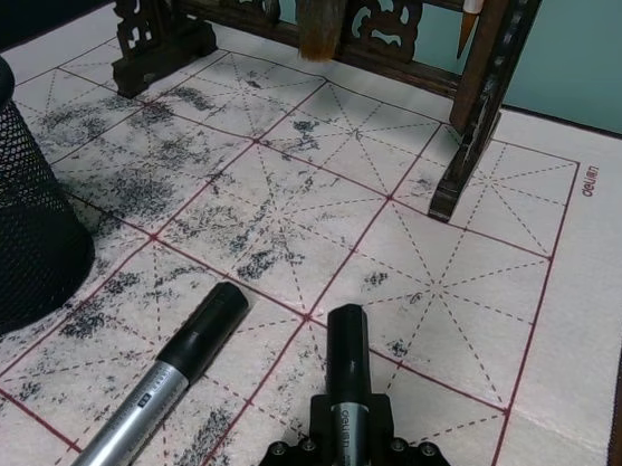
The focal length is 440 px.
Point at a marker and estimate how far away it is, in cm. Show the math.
Position in the image: (191, 349)
Edges: (121, 406), (152, 431)
Span in pixels = sqrt((152 - 121)^2 + (431 - 406)^2) = 40 px
Physical span ≈ 1.6 cm
Depth = focal length * physical span / span in pixels = 440 * 1.6 / 40 = 17.6 cm
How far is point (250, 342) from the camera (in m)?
0.205
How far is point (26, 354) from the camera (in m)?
0.196
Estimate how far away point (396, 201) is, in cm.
26.8
